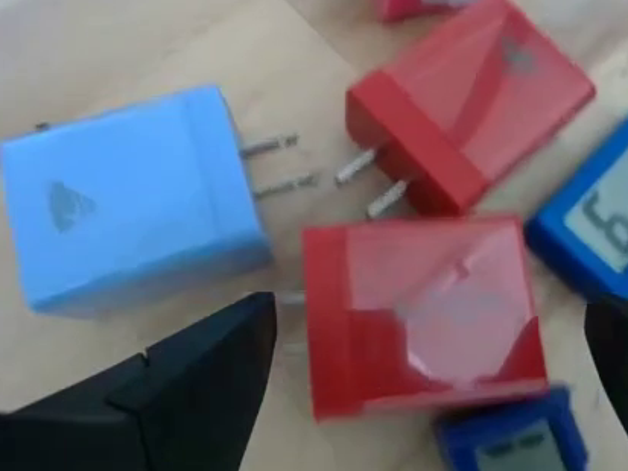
Work out how far left or right the light-blue plug block is from the claw. Roughly is fine. Don't use digits.
three inches to the left

So how far away from us is the light-blue plug block in this picture? Roughly is fine. Don't use digits.
four inches

I'm the arm. In my wrist camera, how far is the light-blue plug block above or below where I'm pointing? Roughly is fine. Don't use digits.
one inch up

